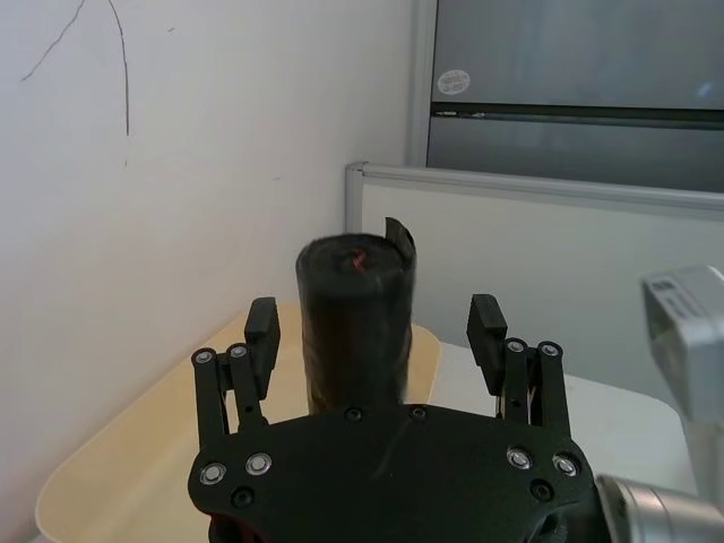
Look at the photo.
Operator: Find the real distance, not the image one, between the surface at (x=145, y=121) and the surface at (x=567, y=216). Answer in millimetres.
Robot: ~608 mm
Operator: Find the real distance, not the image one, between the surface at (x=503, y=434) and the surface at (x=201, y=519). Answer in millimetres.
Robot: ~387 mm
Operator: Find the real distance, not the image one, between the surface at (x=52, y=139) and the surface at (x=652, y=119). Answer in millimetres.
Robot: ~1088 mm
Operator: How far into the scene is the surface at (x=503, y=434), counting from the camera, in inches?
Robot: ~4.5 in
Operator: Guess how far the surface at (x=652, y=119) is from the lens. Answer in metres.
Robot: ~0.954 m
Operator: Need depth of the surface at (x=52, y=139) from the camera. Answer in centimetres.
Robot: ~32.9 cm
